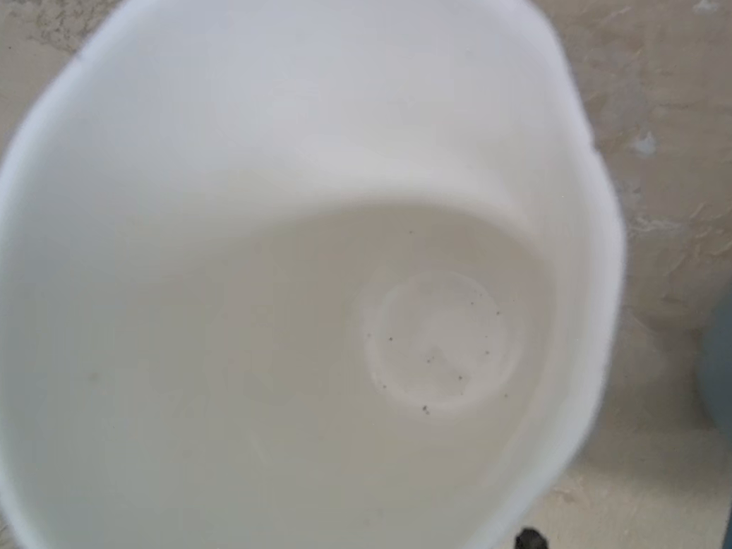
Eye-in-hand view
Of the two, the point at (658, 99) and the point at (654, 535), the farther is the point at (658, 99).
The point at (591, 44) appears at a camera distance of 0.171 m.
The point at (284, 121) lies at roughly 0.075 m from the camera.
